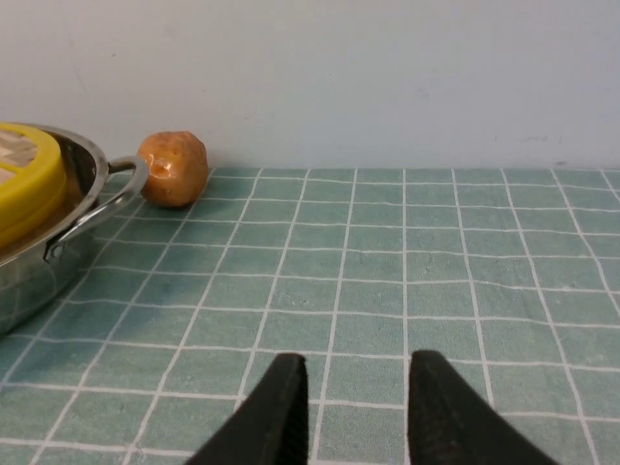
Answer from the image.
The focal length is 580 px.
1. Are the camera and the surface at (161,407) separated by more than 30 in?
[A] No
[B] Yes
[A] No
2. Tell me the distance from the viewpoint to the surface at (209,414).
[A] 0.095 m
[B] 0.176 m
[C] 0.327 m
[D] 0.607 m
[C] 0.327 m
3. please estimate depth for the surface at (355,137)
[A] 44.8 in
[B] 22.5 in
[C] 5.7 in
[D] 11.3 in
[B] 22.5 in
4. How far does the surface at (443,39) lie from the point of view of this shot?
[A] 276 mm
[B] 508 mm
[B] 508 mm
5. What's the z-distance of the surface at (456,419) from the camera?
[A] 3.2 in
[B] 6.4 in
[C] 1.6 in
[A] 3.2 in
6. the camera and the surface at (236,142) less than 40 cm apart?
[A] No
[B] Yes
[A] No
